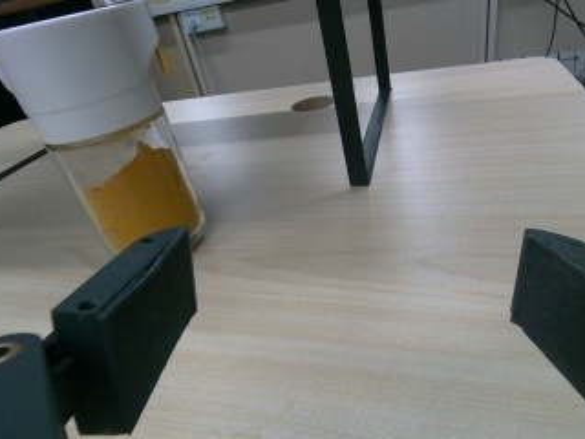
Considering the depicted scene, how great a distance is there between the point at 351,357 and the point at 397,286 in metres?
0.052

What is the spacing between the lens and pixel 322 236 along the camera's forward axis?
0.270 m

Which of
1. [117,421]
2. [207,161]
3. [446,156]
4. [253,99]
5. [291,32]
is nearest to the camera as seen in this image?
[117,421]

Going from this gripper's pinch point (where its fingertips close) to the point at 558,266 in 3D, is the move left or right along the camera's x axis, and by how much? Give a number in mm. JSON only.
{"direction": "right", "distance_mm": 38}

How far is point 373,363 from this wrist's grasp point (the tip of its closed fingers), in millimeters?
92

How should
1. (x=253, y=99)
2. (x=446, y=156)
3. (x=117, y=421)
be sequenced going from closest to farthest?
(x=117, y=421) → (x=446, y=156) → (x=253, y=99)

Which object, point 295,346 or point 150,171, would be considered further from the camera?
point 150,171

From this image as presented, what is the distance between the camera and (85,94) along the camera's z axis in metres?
0.220

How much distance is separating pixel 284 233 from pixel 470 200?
0.132 m

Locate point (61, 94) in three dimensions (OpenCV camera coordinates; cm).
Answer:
(-12.3, -6.7, 21.7)

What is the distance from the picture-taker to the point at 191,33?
1639 mm

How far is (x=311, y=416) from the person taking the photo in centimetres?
16.6

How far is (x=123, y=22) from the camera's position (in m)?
0.218

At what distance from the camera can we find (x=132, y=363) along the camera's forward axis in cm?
7.3

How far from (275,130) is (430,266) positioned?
0.286 metres

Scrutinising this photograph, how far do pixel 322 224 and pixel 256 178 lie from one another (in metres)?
0.108

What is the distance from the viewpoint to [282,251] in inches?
10.52

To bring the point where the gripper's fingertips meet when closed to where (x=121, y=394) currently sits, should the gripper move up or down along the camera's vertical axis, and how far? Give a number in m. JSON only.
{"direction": "down", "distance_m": 0.021}

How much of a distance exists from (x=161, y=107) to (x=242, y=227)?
10.1cm

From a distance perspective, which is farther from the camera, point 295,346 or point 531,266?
point 295,346

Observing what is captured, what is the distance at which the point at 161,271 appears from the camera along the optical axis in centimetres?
8.3

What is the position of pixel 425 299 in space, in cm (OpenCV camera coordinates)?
(7.0, 4.2, 20.5)

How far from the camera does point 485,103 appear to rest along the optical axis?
40.1 cm

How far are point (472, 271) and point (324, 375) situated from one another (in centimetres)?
10.0

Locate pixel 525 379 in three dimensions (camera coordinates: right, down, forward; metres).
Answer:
(0.097, 0.066, 0.158)

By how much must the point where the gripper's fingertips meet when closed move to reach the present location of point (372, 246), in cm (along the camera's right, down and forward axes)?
(3.6, 0.8, 14.0)
